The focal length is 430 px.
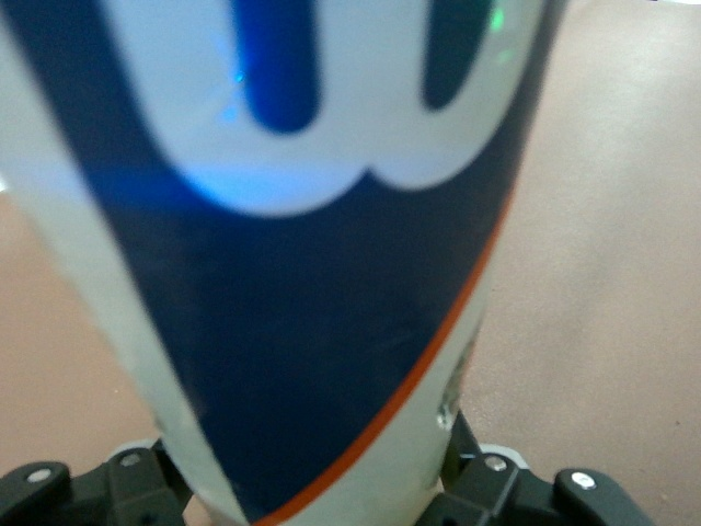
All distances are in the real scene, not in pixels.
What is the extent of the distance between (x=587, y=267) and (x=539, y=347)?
0.079 m

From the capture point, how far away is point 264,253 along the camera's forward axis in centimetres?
9.3

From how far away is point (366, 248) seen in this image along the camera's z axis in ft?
0.319

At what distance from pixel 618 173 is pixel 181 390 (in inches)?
15.00

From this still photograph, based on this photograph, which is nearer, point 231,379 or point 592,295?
point 231,379

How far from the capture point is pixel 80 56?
7.3cm

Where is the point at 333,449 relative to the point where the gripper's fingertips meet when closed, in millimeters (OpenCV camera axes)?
(6, -24, -76)

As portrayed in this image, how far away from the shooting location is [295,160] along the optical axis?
8.9cm

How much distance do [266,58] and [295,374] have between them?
62 mm

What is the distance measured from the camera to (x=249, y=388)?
100 mm

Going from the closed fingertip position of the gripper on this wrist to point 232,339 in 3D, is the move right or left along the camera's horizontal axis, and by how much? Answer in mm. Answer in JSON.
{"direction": "left", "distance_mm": 18}

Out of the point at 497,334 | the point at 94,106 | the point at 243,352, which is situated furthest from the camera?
the point at 497,334

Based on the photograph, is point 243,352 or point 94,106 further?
point 243,352

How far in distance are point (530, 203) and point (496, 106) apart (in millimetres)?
241

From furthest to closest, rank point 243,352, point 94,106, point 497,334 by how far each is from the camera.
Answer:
1. point 497,334
2. point 243,352
3. point 94,106

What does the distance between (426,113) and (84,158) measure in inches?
2.77

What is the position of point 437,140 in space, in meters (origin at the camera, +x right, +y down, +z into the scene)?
(0.019, -0.029, 0.096)

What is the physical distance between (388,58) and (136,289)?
7.4cm

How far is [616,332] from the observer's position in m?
0.225

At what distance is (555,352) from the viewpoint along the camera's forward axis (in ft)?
0.713

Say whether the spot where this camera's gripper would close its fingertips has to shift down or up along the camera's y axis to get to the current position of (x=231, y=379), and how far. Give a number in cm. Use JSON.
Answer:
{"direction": "up", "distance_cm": 3.6}

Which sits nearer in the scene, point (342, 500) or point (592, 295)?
point (342, 500)

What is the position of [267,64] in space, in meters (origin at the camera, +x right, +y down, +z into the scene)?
(-0.016, -0.038, 0.079)

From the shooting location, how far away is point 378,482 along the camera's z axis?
0.100 meters

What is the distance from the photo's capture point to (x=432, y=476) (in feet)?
0.395

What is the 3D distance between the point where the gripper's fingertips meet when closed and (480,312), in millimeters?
102

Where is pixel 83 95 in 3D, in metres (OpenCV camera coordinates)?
(-0.049, -0.031, 0.077)
